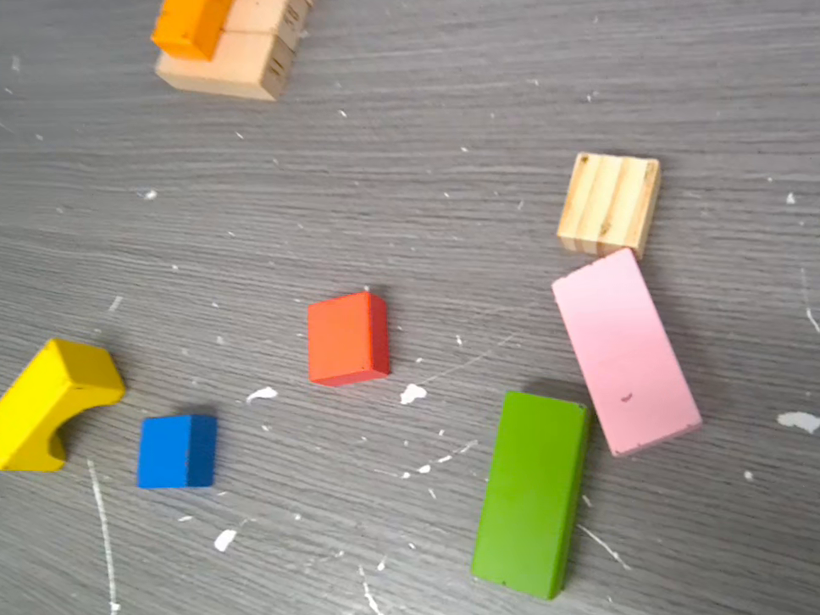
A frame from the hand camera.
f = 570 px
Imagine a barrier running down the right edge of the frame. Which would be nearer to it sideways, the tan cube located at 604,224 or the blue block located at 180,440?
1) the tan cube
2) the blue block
1) the tan cube
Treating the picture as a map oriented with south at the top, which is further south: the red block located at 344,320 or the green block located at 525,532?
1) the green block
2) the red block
2) the red block
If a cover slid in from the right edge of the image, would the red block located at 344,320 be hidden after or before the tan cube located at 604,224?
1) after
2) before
1) after
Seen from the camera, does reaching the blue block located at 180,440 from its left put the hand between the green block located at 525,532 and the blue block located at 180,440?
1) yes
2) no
2) no
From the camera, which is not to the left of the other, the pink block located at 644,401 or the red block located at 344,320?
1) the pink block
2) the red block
1) the pink block
